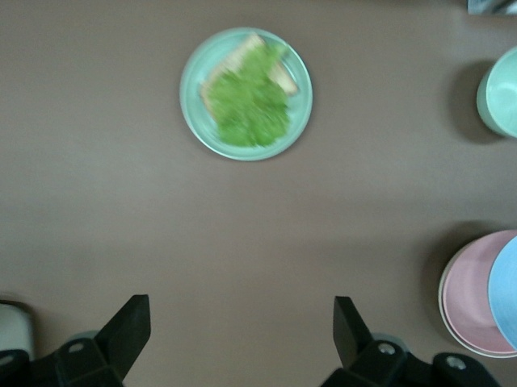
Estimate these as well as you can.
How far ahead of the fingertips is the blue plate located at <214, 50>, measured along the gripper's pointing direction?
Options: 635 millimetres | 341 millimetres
341 millimetres
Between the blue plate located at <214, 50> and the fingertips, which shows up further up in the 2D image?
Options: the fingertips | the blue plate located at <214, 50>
the blue plate located at <214, 50>
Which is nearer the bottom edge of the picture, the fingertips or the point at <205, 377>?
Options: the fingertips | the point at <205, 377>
the point at <205, 377>
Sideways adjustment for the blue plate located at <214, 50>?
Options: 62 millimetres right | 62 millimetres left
62 millimetres left
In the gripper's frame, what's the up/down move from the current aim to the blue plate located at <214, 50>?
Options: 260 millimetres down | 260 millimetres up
260 millimetres up
